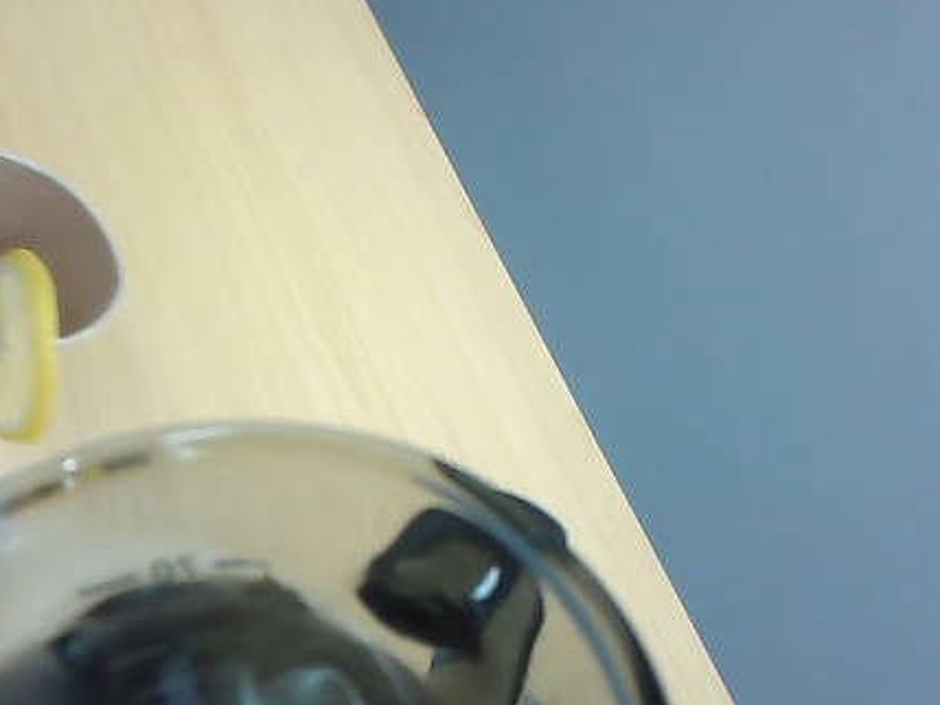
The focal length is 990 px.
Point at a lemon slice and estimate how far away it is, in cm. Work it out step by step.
Pixel: (12, 388)
Edges: (8, 436), (14, 250)
Span in the image = √((14 − 8)² + (436 − 250)²) = 186 px
Real span ≈ 5.1 cm
Depth = focal length × real span ÷ span in the image = 990 × 5.1 ÷ 186 = 27.1 cm
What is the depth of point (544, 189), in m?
2.00
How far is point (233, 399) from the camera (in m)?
0.46
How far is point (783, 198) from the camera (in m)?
1.66
